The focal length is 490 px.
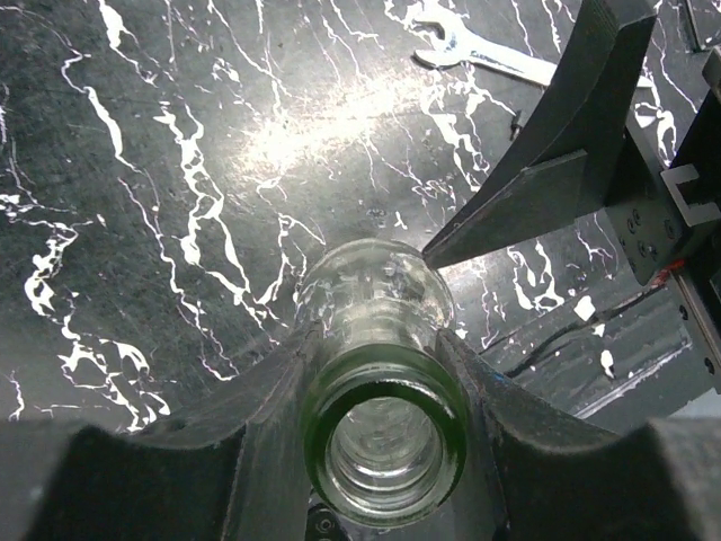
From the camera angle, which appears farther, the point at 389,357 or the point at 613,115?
the point at 613,115

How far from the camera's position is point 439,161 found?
39.2 cm

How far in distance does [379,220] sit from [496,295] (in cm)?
12.1

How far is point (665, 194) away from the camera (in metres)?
0.147

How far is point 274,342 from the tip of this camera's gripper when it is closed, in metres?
0.248

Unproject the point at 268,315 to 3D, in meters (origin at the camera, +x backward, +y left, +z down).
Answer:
(-0.380, 0.070, 0.034)

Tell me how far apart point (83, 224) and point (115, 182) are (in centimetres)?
3.7

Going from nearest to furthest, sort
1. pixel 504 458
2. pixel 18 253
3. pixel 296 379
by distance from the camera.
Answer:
pixel 504 458, pixel 296 379, pixel 18 253

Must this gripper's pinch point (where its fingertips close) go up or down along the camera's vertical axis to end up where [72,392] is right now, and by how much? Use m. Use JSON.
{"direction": "down", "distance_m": 0.070}

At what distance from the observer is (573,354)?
43.2 centimetres

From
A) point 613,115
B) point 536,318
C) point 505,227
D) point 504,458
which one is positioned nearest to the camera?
point 504,458

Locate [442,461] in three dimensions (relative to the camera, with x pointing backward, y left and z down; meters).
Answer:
(-0.108, -0.018, 0.043)

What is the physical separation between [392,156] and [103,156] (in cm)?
20.9

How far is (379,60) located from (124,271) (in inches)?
9.70

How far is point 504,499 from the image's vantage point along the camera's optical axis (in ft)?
0.205

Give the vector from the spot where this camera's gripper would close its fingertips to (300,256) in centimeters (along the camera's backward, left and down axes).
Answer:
(-23.2, 5.2, -3.0)

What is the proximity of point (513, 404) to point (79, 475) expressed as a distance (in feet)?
0.223

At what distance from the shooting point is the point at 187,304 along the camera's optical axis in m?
0.369

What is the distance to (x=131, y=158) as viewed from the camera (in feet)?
1.160

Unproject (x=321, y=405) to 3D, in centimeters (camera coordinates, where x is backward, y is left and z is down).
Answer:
(-10.5, 0.8, 2.9)

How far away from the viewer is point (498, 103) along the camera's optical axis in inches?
15.55

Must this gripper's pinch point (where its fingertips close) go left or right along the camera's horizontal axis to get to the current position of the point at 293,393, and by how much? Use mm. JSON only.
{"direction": "left", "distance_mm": 18}

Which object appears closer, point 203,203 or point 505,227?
point 505,227

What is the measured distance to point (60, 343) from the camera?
357mm

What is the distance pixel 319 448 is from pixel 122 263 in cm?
30.4

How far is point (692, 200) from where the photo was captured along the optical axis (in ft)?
0.492

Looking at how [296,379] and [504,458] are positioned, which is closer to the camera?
[504,458]
